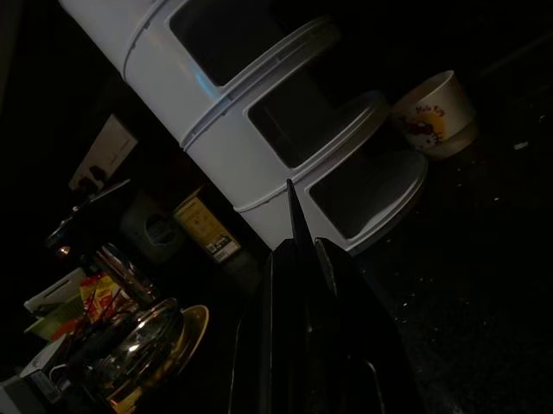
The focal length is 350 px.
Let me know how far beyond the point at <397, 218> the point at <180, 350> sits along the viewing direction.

around 2.7 inches

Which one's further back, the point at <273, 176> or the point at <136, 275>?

the point at <136, 275>

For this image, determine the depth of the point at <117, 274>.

around 24.9 inches

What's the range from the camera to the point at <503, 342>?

around 8.0 inches

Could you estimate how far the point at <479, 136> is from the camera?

around 17.2 inches

